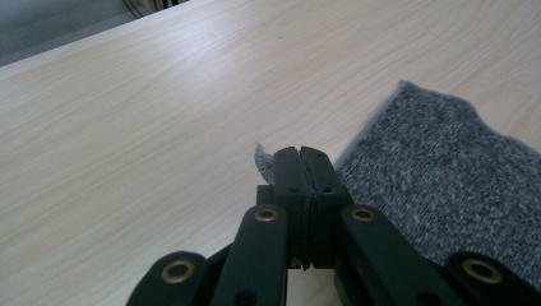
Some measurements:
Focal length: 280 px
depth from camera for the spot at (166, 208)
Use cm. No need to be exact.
Approx. 21 centimeters.
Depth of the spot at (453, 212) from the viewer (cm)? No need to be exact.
Approx. 21 centimeters.
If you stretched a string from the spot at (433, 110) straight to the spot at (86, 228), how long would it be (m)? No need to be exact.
Approx. 0.32 meters.
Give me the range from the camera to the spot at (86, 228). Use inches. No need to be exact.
Approx. 8 inches.
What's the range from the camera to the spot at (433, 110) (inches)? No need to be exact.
Approx. 11 inches.
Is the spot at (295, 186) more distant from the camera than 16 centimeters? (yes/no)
No.
